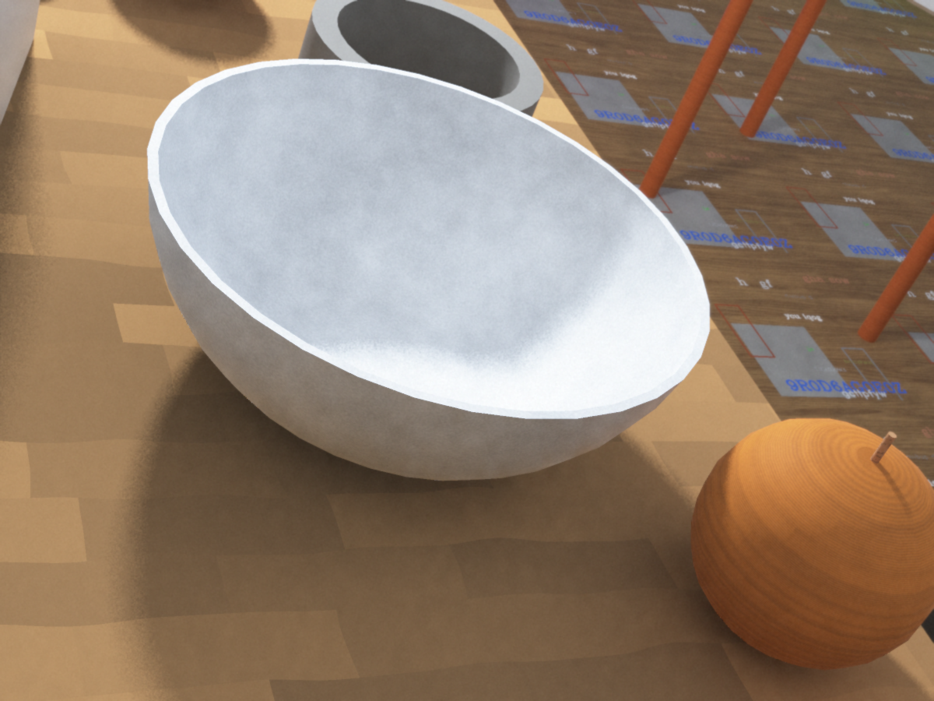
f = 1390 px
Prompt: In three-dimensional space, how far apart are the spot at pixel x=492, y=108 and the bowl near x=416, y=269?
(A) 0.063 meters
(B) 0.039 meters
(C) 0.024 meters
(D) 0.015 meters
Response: A

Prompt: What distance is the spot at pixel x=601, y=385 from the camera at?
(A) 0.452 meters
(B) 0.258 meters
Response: A

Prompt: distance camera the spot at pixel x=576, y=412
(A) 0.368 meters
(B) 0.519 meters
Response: A

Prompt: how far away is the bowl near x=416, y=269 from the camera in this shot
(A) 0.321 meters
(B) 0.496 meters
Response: B

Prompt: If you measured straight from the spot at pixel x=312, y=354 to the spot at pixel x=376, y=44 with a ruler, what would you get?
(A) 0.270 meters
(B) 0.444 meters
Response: A

